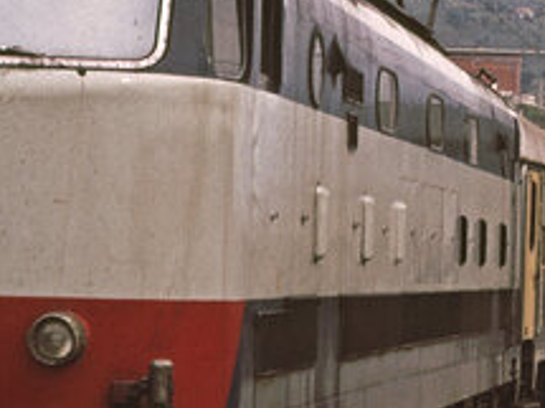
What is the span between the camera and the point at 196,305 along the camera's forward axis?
8.18m

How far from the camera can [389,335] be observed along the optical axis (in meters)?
12.1

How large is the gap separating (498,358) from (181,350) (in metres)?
9.50

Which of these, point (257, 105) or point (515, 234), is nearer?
point (257, 105)

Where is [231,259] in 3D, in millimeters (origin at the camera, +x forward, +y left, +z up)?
(8373, 176, -241)

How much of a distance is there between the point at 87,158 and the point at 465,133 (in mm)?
7383

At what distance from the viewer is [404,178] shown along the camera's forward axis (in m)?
12.3

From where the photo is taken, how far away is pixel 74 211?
806cm

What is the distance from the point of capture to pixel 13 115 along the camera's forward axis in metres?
8.05

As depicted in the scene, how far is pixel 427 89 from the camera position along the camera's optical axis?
13.4 meters

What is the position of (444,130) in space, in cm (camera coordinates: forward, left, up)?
(1403, -124, 53)

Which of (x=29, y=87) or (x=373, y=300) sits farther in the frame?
(x=373, y=300)

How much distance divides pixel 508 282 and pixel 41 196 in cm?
1019

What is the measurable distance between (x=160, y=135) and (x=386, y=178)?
147 inches

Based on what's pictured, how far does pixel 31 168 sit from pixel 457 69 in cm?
822

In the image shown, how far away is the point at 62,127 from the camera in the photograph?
8063mm

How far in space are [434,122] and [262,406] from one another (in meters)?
5.07

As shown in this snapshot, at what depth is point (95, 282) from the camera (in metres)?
8.02

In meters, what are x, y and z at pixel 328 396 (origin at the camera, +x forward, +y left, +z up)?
(10.48, -0.30, -1.04)

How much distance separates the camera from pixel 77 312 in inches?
315

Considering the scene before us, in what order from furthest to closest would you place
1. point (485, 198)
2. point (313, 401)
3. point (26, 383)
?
point (485, 198), point (313, 401), point (26, 383)

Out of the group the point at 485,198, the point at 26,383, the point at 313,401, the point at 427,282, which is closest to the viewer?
the point at 26,383

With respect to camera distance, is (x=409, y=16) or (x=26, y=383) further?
(x=409, y=16)
